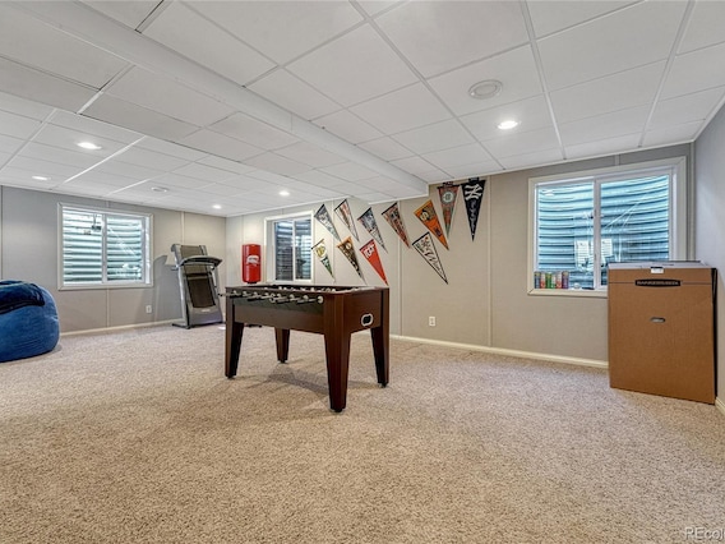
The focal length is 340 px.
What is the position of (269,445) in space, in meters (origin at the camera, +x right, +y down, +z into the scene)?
(-0.55, 1.03, 2.04)

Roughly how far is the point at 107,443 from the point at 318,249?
171 inches

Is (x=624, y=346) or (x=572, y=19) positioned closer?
(x=572, y=19)

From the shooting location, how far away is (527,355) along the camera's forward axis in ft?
13.4

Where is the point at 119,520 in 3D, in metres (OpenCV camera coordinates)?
(-1.01, 1.03, 1.42)

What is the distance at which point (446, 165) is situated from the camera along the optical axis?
13.0 ft

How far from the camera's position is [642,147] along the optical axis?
3429 mm

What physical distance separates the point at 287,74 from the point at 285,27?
1.37ft

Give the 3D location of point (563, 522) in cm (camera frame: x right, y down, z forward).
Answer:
(83, 104, 143)

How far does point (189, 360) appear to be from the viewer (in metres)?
3.91

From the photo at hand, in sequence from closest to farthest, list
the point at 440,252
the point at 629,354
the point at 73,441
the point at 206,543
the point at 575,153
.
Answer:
1. the point at 206,543
2. the point at 73,441
3. the point at 629,354
4. the point at 575,153
5. the point at 440,252

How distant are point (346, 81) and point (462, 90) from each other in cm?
79

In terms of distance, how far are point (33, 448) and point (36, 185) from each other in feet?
15.2

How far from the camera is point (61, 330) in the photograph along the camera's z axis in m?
5.31

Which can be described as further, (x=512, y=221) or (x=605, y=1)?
(x=512, y=221)

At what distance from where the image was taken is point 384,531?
54.2 inches

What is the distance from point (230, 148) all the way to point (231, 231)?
190 inches

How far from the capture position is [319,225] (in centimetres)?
606

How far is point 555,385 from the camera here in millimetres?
3112

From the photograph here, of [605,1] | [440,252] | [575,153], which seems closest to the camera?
[605,1]

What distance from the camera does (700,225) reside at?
9.94ft

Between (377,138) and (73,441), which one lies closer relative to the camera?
(73,441)

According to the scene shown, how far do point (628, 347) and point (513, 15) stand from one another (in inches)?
109
